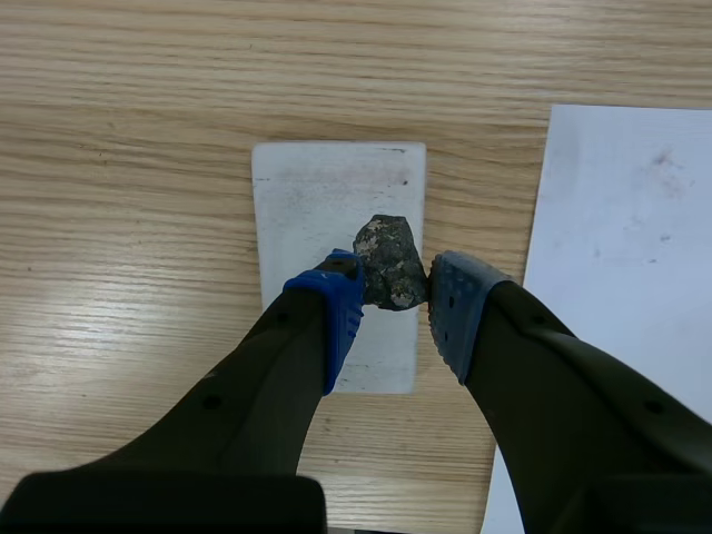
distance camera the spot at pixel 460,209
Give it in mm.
about 167 mm

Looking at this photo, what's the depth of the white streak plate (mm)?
about 156 mm

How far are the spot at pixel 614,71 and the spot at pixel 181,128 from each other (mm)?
about 157 mm

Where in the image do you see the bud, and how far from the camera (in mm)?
There isn't a bud in this view.

